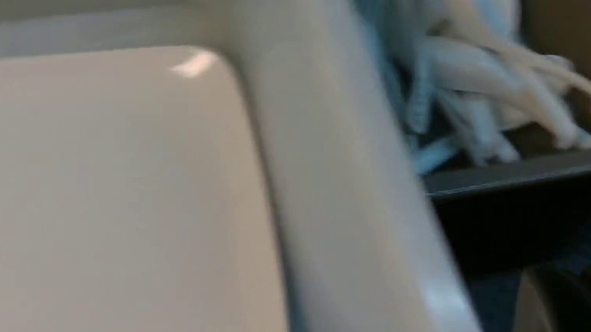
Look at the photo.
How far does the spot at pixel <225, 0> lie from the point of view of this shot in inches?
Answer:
17.8 inches.
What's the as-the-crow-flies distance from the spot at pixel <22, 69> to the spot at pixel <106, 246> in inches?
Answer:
4.9 inches.
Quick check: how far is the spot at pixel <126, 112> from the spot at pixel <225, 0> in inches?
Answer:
4.0 inches.
